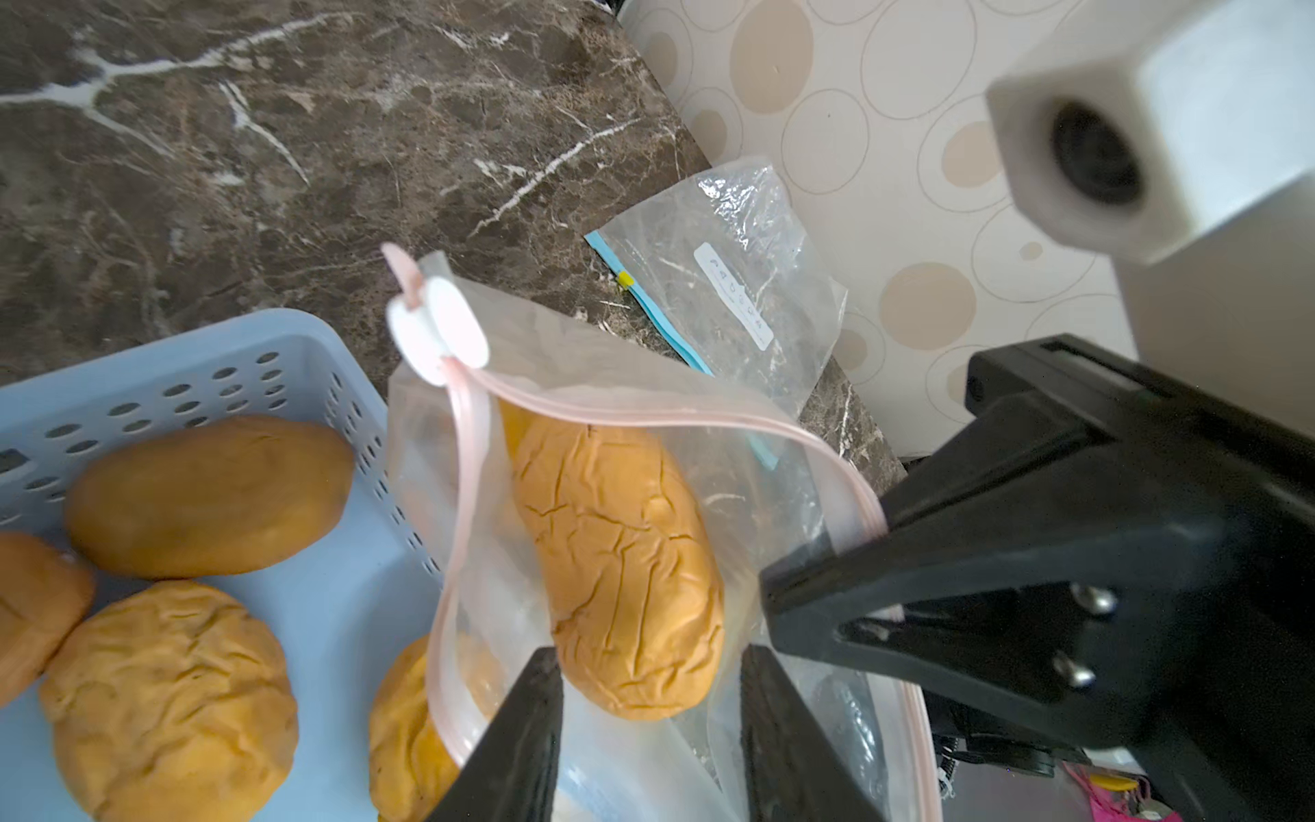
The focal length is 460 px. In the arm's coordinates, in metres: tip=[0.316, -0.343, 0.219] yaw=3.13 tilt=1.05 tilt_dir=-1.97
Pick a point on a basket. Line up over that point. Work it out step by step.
Basket: pixel (344, 601)
Where the gripper would land: (444, 661)
Gap right in the picture ≈ -0.053 m
Gap up in the picture ≈ 0.026 m
Picture right, in the arm's axes = (cos(yaw), sin(yaw)) = (cos(3.13), sin(3.13)) = (-1.000, 0.012)
Picture up, in the arm's axes = (-sin(yaw), cos(yaw)) = (-0.012, -1.000)
Move = gap right × picture right + gap up × picture up = -0.053 × (-1.000, 0.012) + 0.026 × (-0.012, -1.000) = (0.053, -0.027) m
Goal = tip + move = (0.316, -0.343) + (0.053, -0.027) = (0.369, -0.370) m
Distance to move = √(0.053² + (-0.027)²) = 0.059 m
Lined up before the move (within 0.02 m)? 0.059 ≥ 0.02, so no
